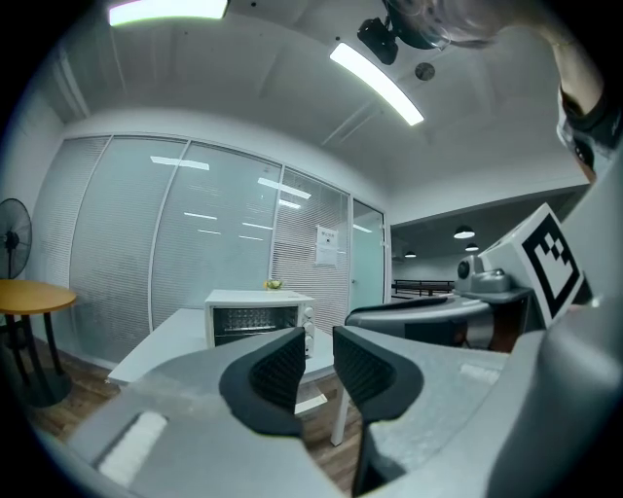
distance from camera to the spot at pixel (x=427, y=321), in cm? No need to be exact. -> about 7 centimetres
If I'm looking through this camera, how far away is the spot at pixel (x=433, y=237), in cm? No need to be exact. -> about 364 centimetres
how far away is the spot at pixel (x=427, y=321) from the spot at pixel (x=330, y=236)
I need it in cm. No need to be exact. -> about 178 centimetres
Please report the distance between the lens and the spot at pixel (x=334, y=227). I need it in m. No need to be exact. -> about 1.88 metres
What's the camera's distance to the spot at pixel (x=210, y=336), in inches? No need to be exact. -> about 15 inches
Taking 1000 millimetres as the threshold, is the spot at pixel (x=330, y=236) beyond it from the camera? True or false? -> true
